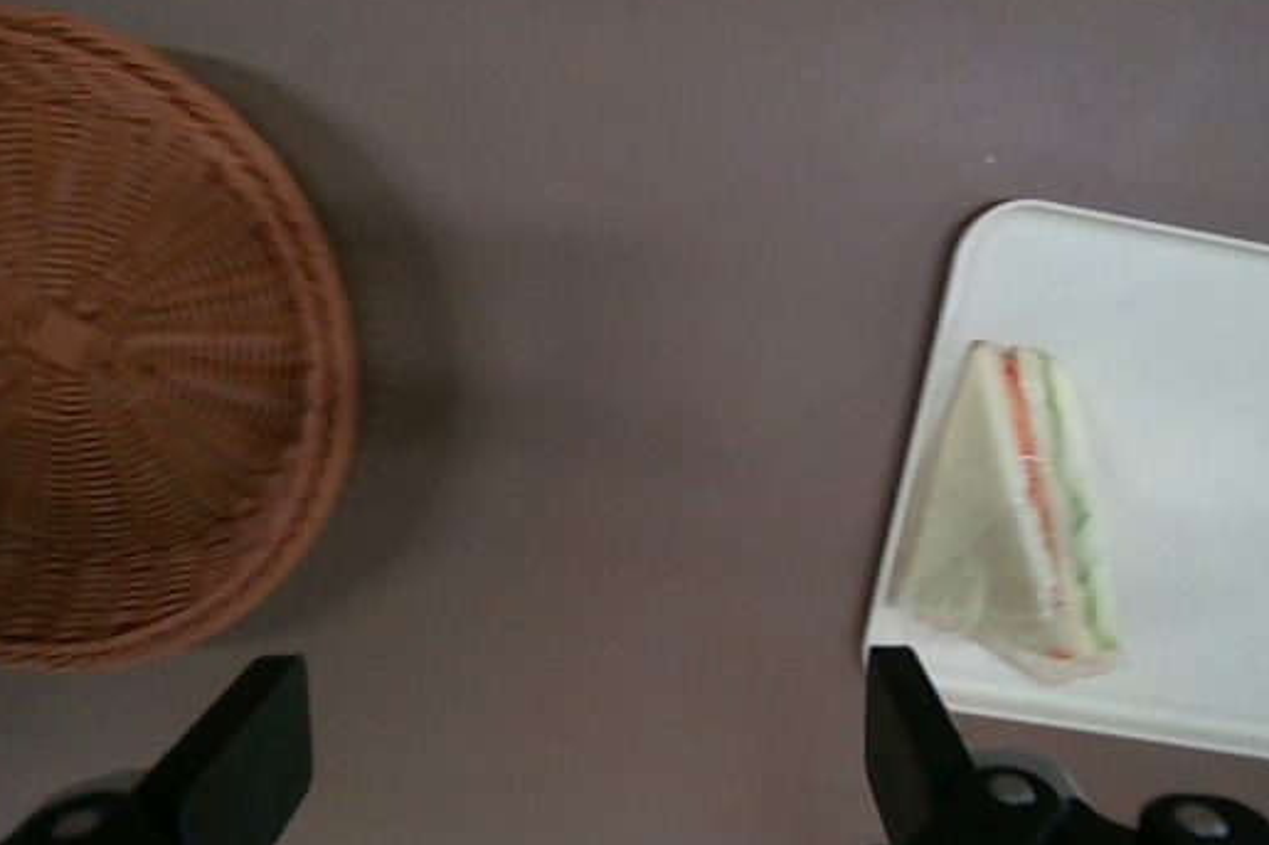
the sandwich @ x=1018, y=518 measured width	9.5cm
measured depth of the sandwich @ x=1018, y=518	47.1cm
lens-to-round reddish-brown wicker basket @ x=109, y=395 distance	45.0cm
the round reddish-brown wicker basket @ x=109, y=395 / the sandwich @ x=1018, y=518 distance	44.1cm
